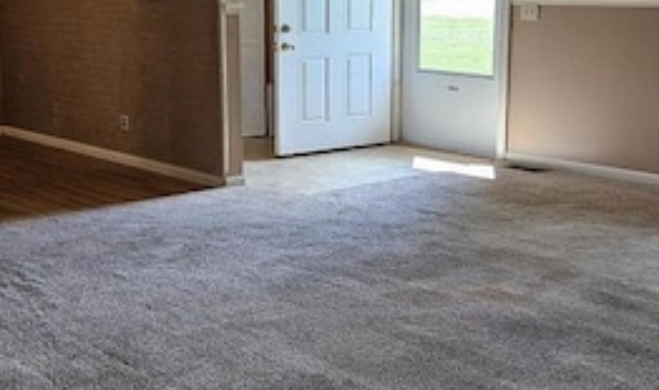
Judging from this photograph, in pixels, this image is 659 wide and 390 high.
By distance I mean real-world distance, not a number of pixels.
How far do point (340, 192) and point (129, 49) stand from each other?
5.93 ft

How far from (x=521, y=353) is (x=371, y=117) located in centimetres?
384

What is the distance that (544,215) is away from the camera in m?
5.06

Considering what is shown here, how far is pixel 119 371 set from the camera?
3.05 m

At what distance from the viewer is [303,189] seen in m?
5.59

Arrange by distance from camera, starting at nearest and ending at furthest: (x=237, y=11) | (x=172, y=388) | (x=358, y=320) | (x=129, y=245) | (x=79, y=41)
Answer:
(x=172, y=388)
(x=358, y=320)
(x=129, y=245)
(x=237, y=11)
(x=79, y=41)

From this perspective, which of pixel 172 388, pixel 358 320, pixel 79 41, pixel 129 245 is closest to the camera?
pixel 172 388

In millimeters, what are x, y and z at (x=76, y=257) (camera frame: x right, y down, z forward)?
(-1175, 292, 4184)

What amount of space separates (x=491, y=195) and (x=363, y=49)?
1794 mm

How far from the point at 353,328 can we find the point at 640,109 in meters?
3.08

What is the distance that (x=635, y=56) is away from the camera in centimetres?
572

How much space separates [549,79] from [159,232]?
291cm

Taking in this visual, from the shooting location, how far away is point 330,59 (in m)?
6.58

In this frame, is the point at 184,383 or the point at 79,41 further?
the point at 79,41

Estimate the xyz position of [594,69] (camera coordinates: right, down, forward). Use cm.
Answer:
(164, -80, 592)

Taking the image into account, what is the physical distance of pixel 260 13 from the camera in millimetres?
6867

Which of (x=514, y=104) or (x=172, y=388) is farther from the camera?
(x=514, y=104)

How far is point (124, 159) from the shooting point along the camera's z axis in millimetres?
6299

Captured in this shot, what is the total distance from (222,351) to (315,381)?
382mm

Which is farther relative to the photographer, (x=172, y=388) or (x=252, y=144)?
(x=252, y=144)

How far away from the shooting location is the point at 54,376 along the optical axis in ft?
9.83

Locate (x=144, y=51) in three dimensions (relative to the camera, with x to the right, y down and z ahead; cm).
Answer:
(-124, -96, 595)

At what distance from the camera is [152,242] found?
14.5 ft
